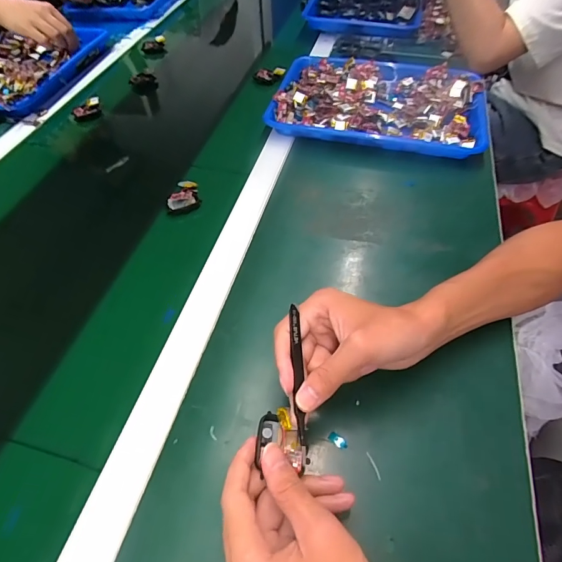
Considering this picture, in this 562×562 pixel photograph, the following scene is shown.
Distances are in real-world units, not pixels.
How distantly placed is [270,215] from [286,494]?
0.319 meters

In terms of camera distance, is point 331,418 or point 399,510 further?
point 331,418

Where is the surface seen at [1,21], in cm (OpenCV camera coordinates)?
(-51.6, -47.9, 70.9)

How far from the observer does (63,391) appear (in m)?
0.366

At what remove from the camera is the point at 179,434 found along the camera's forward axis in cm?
33.4

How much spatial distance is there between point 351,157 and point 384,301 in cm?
25.9

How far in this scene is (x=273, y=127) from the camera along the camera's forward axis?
23.14 inches

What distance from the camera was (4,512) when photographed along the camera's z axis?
312 mm

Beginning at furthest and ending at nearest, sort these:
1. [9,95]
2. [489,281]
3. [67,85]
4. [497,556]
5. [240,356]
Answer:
[67,85] → [9,95] → [240,356] → [489,281] → [497,556]

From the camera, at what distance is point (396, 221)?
0.489 metres

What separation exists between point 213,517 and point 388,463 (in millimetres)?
147

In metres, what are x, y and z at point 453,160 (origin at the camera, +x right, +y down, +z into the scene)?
(0.254, -0.178, 0.565)

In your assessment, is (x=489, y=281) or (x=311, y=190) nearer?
(x=489, y=281)

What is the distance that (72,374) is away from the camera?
37.4cm

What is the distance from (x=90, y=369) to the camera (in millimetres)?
377

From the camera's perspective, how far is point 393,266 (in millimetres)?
444

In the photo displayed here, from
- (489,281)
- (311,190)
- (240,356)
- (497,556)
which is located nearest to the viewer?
(497,556)

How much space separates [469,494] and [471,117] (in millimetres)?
560

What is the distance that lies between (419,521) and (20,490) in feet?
1.063

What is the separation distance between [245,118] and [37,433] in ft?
1.614

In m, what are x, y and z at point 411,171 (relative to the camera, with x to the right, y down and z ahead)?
(0.191, -0.160, 0.560)

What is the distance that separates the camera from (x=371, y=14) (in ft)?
2.800

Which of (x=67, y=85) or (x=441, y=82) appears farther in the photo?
(x=67, y=85)
